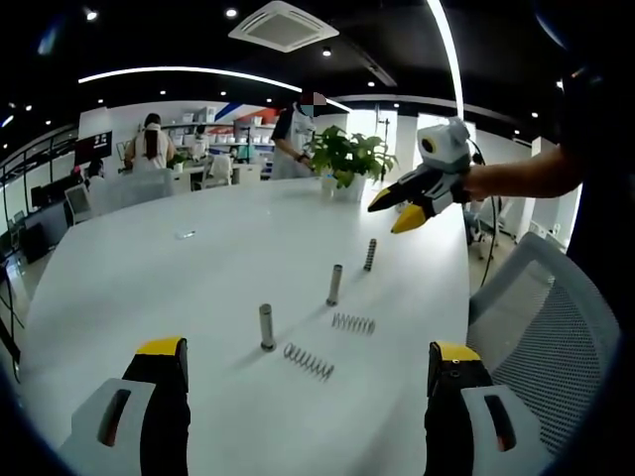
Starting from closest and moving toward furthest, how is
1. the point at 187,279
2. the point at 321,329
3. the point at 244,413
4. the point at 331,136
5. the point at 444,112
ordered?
the point at 244,413 → the point at 321,329 → the point at 187,279 → the point at 331,136 → the point at 444,112

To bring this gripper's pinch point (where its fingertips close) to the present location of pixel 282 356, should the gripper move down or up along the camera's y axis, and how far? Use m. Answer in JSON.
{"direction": "down", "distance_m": 0.054}

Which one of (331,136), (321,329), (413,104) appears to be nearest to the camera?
(321,329)

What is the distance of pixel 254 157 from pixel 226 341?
14.324ft

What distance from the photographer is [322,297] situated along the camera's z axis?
0.951ft

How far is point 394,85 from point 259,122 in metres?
3.489

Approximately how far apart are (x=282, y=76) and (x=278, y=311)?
5.506 meters

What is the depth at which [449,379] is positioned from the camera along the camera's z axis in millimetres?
61

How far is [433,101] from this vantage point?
11.393 ft

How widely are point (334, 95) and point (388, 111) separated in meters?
1.577

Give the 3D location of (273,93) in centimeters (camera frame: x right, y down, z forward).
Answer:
(-108.6, -405.7, 441.2)

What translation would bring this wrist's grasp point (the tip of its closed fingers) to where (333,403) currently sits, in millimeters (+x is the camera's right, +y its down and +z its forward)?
(14, 80, 32)

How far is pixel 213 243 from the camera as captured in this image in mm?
423

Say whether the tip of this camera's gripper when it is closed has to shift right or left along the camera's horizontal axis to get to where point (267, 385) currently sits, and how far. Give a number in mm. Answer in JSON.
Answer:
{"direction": "left", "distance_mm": 47}

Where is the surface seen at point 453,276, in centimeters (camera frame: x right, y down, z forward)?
(28.7, 6.0, 36.2)

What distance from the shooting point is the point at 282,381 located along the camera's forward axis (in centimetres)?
16.6

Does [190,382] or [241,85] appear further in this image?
[241,85]

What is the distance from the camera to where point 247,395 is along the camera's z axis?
0.147 meters

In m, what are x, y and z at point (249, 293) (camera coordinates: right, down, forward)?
(-0.092, 0.066, 0.285)

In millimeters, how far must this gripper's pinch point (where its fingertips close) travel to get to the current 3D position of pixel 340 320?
142

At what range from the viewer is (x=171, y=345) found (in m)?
0.080

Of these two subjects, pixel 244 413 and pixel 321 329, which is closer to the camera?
pixel 244 413

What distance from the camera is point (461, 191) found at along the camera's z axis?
247 mm

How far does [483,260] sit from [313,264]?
122.89 inches

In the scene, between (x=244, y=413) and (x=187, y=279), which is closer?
(x=244, y=413)

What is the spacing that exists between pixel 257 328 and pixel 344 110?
6387 mm

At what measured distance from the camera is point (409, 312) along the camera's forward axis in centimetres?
26.5
